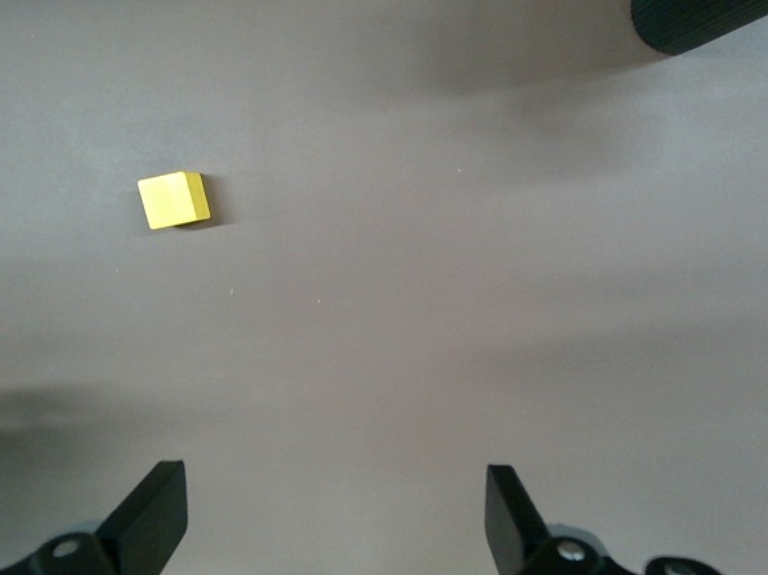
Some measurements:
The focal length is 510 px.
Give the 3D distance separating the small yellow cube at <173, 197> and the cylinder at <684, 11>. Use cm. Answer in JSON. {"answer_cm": 49}
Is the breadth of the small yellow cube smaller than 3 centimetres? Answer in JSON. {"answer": false}
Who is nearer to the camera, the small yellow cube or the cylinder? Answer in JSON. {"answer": "cylinder"}
